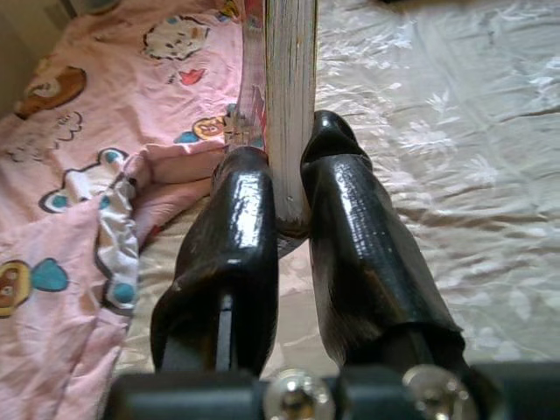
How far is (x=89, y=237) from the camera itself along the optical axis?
0.48 meters

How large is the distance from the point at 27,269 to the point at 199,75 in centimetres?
52.2

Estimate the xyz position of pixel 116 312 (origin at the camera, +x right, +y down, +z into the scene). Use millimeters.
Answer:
(-198, 131, 435)

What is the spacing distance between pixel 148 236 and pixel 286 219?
48.3cm

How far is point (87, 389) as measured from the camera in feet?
1.24

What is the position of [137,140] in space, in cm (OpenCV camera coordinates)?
(-26.2, -12.7, 66.1)

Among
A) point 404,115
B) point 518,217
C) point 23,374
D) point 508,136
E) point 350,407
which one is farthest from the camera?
point 404,115

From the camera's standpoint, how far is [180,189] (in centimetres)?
54.9

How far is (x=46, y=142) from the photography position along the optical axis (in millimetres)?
702

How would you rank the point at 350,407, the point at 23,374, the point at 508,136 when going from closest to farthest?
the point at 350,407 → the point at 23,374 → the point at 508,136

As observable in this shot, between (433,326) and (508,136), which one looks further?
(508,136)

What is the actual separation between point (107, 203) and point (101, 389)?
9.14 inches

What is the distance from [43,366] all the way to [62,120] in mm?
550

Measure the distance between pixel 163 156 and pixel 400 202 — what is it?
0.36 meters

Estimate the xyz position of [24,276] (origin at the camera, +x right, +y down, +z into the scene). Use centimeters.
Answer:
(-31.3, 8.6, 43.5)

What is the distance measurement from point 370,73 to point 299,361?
0.59m

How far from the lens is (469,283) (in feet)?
1.35

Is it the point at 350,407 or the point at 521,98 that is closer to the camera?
the point at 350,407

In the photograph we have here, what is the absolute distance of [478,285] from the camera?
40.8 centimetres

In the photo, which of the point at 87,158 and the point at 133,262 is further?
the point at 87,158

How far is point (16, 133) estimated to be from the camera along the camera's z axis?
0.75 meters

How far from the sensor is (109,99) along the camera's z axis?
77.0 cm

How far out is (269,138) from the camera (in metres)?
0.07
